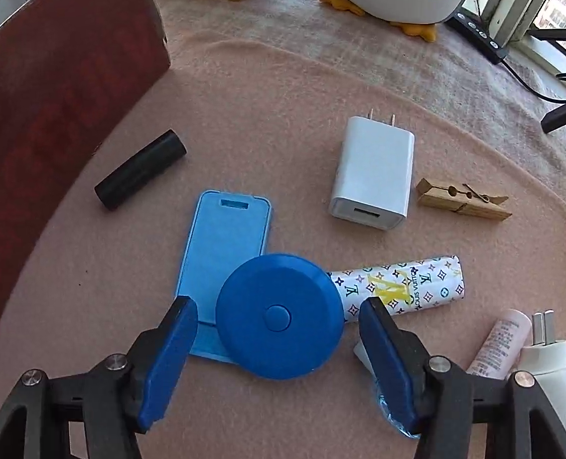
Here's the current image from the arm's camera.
(1) Looking at this photo, is the surface at [313, 5] farther from the camera than the surface at [375, 109]? Write 1 for yes and 0 for no.
Solution: 1
(2) What is the depth separation between the surface at [218, 399] and the surface at [468, 169], the farther of the two?
Solution: 4.0 centimetres.
(3) Checking: how far is the surface at [192, 148] from my camera right now?
Solution: 16.3 centimetres.
(4) What is the distance between the surface at [328, 98] and the surface at [192, 148], measured point to point?
Solution: 8.6 centimetres.
(5) So how far is the surface at [313, 5] from the surface at [218, 399]?
Solution: 29.1 centimetres.
(6) how far apart the surface at [468, 169] and the surface at [287, 158]
Solution: 11.1 centimetres.
